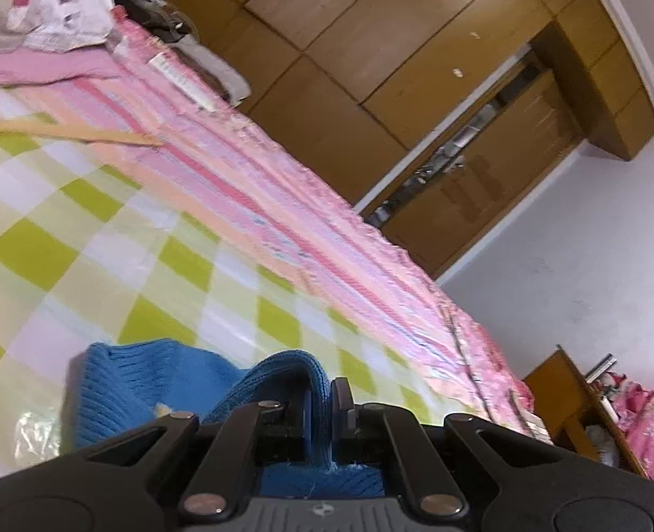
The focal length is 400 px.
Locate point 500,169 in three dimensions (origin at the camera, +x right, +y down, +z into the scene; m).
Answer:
(1.337, -0.760, 2.842)

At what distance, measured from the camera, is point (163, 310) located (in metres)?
0.29

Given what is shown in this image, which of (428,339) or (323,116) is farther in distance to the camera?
(323,116)

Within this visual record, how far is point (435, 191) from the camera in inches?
111.25

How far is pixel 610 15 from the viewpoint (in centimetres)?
179.5

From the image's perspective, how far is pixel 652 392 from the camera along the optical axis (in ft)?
4.70

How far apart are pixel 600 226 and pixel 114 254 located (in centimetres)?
302.5

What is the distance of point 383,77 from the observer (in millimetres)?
2041

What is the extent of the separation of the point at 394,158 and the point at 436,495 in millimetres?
2380

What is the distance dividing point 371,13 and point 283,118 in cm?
77.2

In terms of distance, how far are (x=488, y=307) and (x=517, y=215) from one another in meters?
0.92

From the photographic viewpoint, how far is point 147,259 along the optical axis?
0.32 m

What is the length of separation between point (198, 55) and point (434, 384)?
1247 millimetres

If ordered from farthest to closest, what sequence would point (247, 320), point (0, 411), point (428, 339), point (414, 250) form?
point (414, 250)
point (428, 339)
point (247, 320)
point (0, 411)

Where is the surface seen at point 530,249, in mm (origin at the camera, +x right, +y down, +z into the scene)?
(1584, -145, 2845)

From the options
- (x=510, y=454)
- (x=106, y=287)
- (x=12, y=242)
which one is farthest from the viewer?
(x=106, y=287)

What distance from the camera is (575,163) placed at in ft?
9.59

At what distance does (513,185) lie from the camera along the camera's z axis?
2976mm

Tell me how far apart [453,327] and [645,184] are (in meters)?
2.43

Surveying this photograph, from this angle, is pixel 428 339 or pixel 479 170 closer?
pixel 428 339

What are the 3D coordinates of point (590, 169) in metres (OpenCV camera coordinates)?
(2.178, -0.834, 2.750)

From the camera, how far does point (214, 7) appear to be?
1.75m
